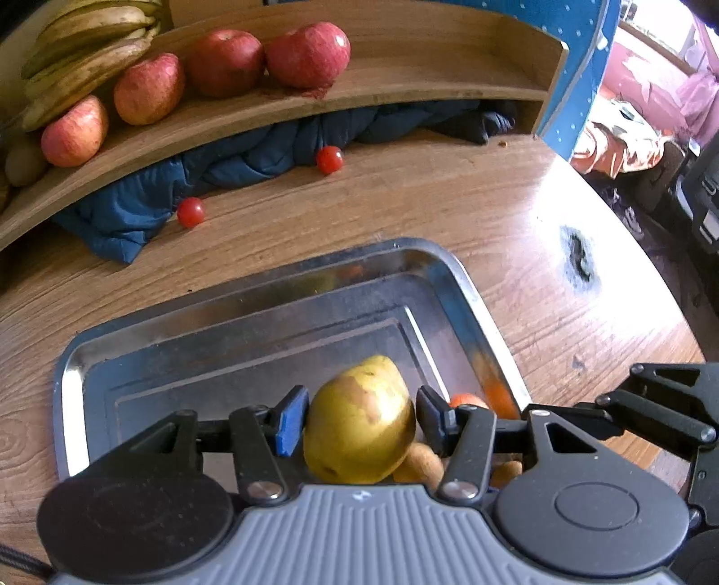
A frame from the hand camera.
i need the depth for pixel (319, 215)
Approximately 252 mm.
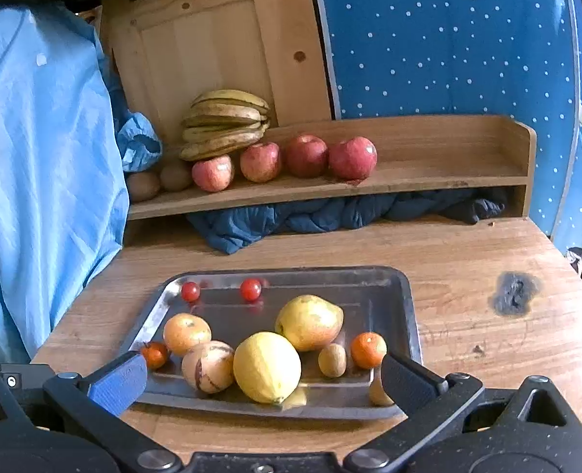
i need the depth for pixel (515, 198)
Approximately 491 mm.
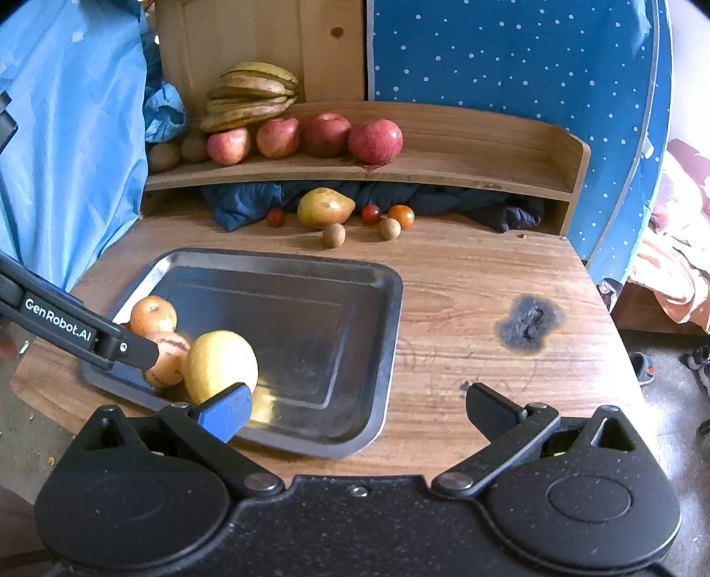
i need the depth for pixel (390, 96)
Approximately 414 mm.
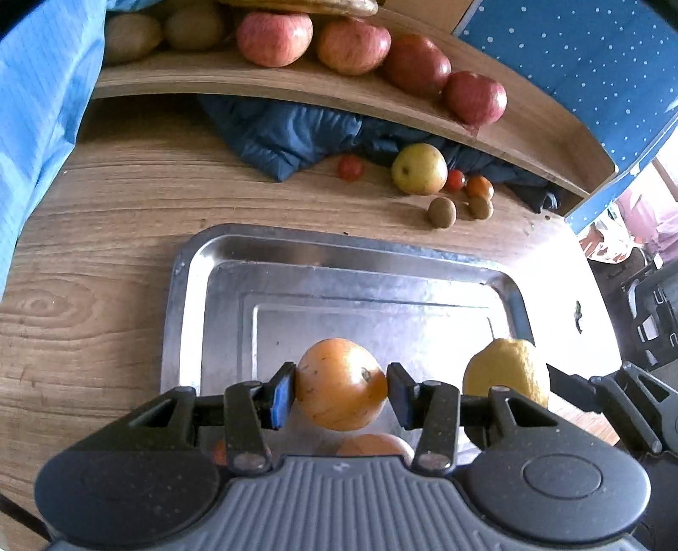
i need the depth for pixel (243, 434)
Approximately 70 mm.
